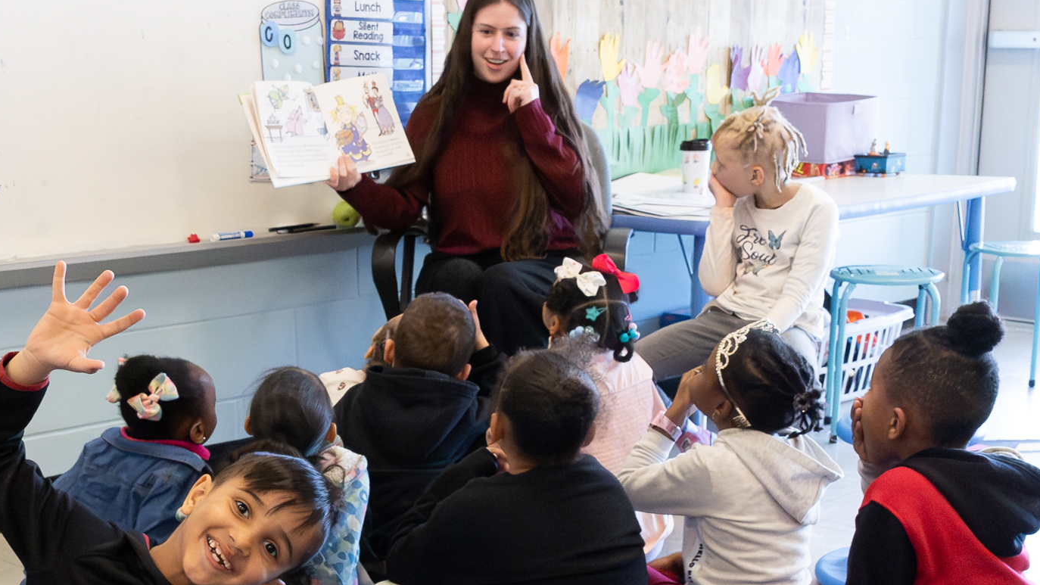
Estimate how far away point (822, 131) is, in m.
4.672
